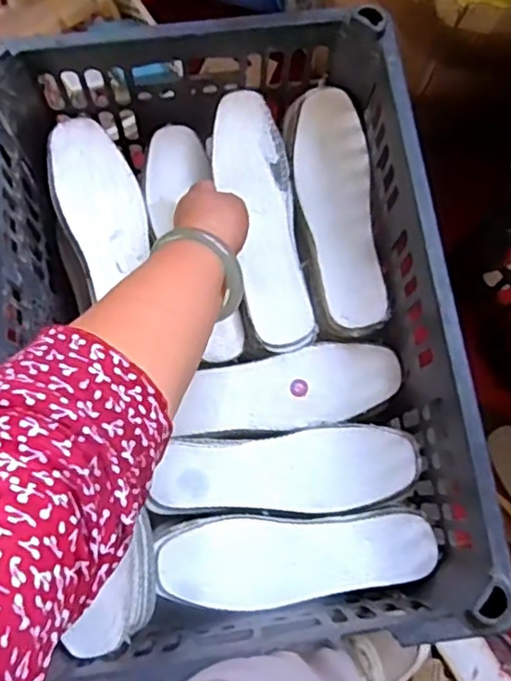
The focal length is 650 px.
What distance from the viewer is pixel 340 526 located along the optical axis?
1.762 ft

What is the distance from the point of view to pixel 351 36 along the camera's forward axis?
1.784 feet

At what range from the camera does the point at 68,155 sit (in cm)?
58.7

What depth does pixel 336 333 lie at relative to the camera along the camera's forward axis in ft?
1.896

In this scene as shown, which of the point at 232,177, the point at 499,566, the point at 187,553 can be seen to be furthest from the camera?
the point at 232,177

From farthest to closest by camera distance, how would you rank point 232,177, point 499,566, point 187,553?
point 232,177
point 187,553
point 499,566

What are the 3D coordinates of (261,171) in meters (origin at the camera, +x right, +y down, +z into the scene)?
(0.006, -0.156, 0.598)

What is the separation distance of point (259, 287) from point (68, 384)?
0.942 feet

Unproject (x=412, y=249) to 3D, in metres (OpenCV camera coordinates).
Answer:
(0.124, -0.072, 0.513)

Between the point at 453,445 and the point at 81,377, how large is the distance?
0.290m

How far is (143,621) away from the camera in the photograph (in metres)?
0.503

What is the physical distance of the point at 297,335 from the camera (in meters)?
0.574

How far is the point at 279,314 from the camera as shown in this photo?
0.575 meters

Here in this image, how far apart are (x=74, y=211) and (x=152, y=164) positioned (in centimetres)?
9.1

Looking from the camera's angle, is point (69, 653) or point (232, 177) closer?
point (69, 653)

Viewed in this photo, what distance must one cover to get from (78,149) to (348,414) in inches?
13.46

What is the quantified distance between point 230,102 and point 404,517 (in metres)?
0.395

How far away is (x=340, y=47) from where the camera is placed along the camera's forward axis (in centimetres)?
56.2

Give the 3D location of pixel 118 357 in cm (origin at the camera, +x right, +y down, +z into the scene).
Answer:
(-7.2, 0.9, 34.0)

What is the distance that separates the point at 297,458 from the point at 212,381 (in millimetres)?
98

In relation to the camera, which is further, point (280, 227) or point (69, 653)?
point (280, 227)

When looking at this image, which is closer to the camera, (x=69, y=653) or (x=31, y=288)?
(x=69, y=653)

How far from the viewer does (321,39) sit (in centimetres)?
55.6
